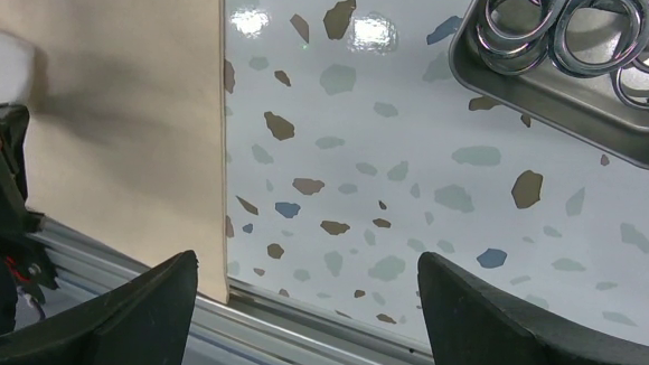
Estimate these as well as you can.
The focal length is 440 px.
(1) Which side would I find the tan wrap sheet at pixel [119, 7] on relative to my fingers, left or right?
Solution: Left.
(2) Tell me how far into the scene the tan wrap sheet at pixel [119, 7] sits, measured from the camera. No need to be exact. Don't use digits.
Solution: Nine inches.
